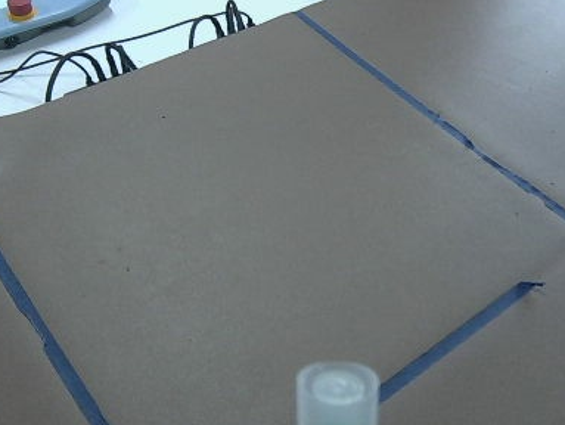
How much greater is the camera distance to point 338,202 than to point 441,335?
A) 15 cm B) 8 cm C) 5 cm
Answer:
B) 8 cm
How much greater is the camera distance to point 518,62 than to point 193,235?
A) 18 cm B) 6 cm C) 3 cm D) 10 cm
Answer:
A) 18 cm
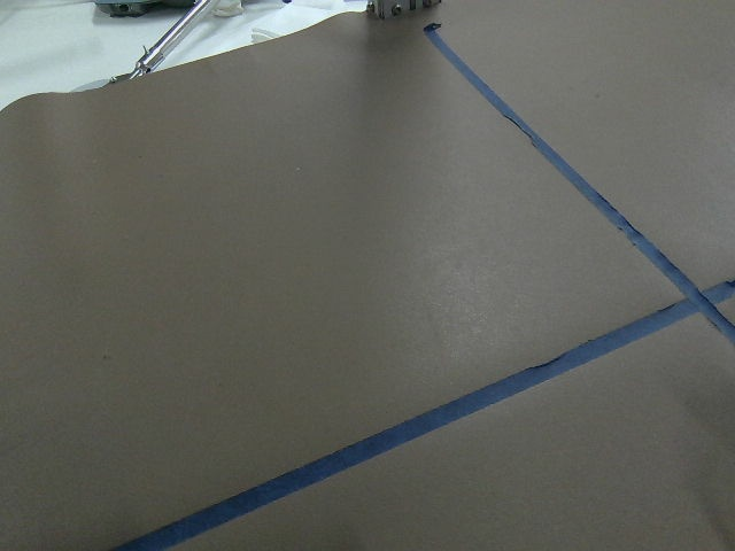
How much greater is the camera distance to point 146,386 than to point 363,511?
A) 5 cm B) 9 cm
Answer:
A) 5 cm
How much greater is the camera distance to point 595,84 than to point 404,265?
A) 47 cm B) 10 cm C) 22 cm
Answer:
B) 10 cm
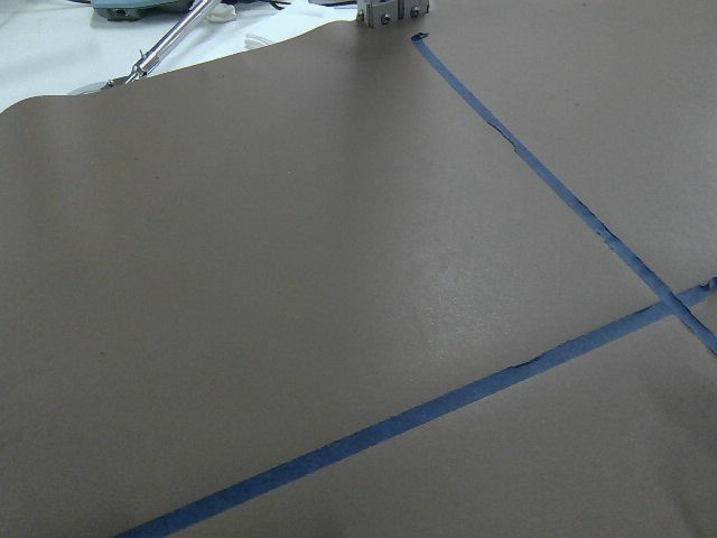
How much greater is the camera distance to point 418,156 than to point 65,307?
A) 7 cm B) 3 cm C) 14 cm D) 2 cm
Answer:
A) 7 cm
How much greater is the camera distance to point 65,293 than to point 505,364?
A) 5 cm B) 1 cm C) 2 cm
Answer:
A) 5 cm
